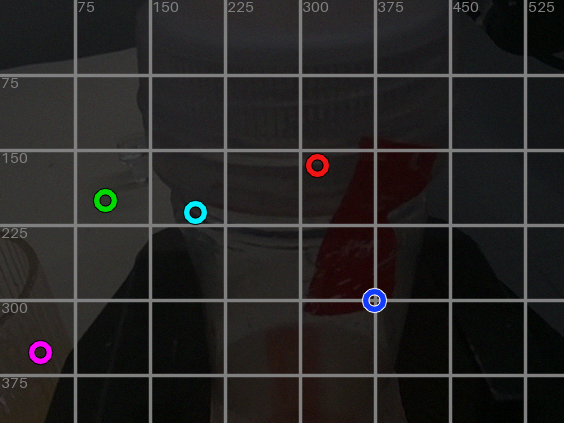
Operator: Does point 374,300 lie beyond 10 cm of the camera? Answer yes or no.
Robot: no
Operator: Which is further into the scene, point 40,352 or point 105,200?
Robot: point 105,200
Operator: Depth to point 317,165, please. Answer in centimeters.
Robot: 5.6
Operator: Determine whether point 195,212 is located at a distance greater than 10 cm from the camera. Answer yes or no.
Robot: no
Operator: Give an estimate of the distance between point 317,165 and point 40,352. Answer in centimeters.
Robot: 17.1
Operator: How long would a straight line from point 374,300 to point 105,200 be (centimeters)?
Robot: 33.0
